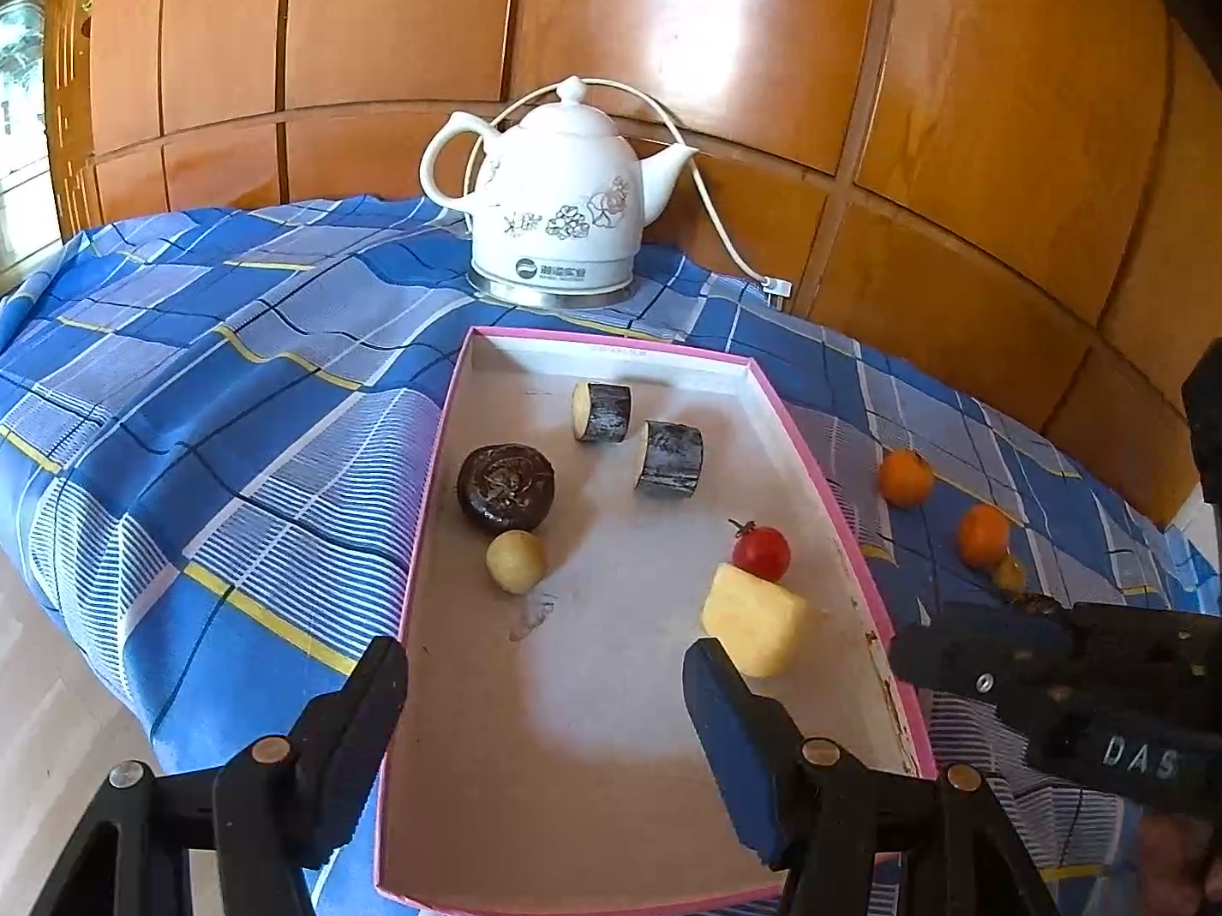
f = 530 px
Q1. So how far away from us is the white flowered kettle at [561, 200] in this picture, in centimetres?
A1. 35.6 centimetres

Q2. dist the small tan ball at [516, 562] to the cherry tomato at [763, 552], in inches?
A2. 4.2 inches

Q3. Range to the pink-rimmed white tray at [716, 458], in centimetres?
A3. 28.8 centimetres

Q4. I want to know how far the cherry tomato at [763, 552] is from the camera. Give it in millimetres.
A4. 213 millimetres

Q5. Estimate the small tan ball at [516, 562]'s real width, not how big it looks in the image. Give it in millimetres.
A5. 23 millimetres

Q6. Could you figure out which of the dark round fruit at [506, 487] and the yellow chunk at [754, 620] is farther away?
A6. The dark round fruit

